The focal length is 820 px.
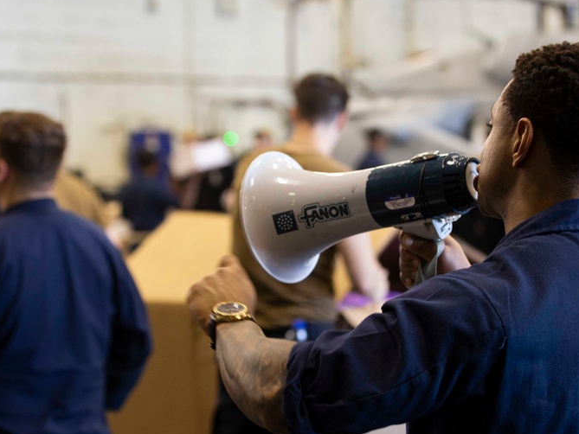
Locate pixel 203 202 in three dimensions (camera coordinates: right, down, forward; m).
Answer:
(-0.68, -0.11, 6.53)

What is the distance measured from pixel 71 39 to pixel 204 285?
38.6ft

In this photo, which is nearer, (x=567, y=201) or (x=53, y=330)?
(x=567, y=201)

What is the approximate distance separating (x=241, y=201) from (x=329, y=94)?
1.36 metres

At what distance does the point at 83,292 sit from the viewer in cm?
231

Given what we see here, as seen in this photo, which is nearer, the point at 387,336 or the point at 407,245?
the point at 387,336

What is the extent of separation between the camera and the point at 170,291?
3265 mm

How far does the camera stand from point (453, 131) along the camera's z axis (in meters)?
7.82

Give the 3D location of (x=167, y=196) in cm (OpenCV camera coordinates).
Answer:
(-102, -17, 689)

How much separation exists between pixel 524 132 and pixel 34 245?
4.95 ft

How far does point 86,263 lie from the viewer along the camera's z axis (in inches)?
91.2

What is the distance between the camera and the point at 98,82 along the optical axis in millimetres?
12629

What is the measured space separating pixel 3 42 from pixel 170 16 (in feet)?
9.12

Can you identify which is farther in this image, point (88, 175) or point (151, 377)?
point (88, 175)

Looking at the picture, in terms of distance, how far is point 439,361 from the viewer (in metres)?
0.99

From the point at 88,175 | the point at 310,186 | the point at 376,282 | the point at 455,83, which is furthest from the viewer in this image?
the point at 88,175

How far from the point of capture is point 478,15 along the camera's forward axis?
1651cm

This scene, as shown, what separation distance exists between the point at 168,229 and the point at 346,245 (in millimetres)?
1531

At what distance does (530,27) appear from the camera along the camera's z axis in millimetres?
17280

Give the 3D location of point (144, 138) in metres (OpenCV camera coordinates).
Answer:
(-2.22, -1.20, 12.63)

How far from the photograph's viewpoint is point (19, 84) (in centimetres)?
1195

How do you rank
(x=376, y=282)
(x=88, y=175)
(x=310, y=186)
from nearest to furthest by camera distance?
1. (x=310, y=186)
2. (x=376, y=282)
3. (x=88, y=175)

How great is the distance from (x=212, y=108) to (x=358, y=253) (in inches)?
455
